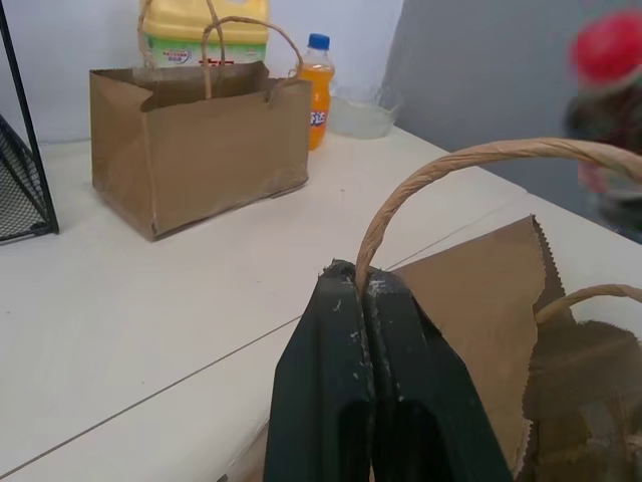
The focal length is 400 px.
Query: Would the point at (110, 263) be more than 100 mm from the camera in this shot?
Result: yep
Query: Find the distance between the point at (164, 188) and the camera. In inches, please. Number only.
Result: 14.2
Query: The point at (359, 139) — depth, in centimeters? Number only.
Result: 71.1
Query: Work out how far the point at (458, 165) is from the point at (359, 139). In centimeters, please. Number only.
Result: 66.1
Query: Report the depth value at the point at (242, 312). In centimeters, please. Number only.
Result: 33.1
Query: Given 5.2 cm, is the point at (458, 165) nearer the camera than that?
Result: nope
